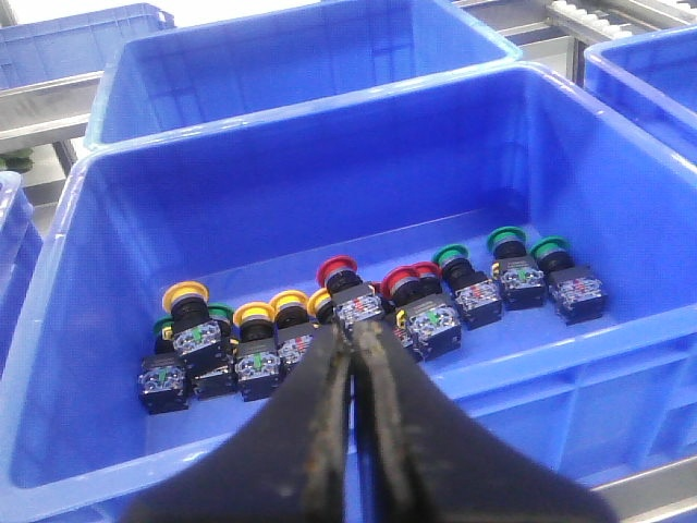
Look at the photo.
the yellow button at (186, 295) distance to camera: 0.453 m
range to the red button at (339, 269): 0.465 m
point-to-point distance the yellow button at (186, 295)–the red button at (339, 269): 0.131 m
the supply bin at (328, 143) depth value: 0.498 m
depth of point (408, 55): 0.796 m
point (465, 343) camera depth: 0.458 m
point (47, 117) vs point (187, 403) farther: Point (47, 117)
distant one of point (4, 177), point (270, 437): Point (4, 177)
